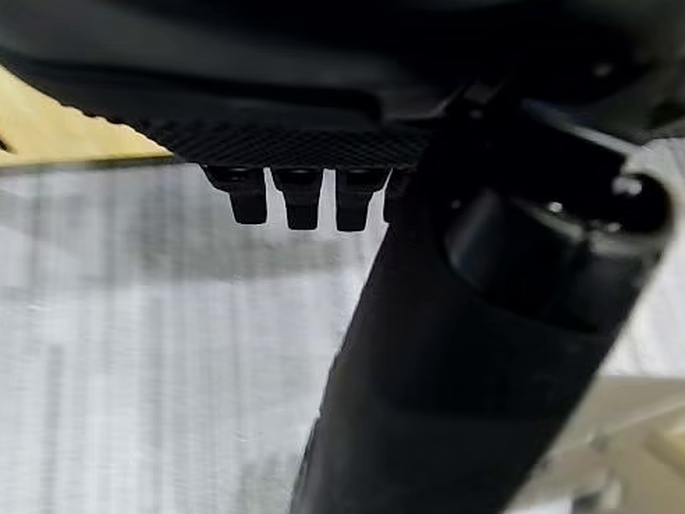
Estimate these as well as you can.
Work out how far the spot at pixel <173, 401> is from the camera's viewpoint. 0.567 m
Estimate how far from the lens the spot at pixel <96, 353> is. 0.582 m
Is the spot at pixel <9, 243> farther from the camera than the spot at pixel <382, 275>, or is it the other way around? The spot at pixel <9, 243>
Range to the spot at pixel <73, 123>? 0.556 m
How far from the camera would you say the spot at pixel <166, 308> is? 0.615 m
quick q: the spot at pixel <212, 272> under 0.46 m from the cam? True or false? False
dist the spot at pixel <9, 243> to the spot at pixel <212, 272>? 0.311 m
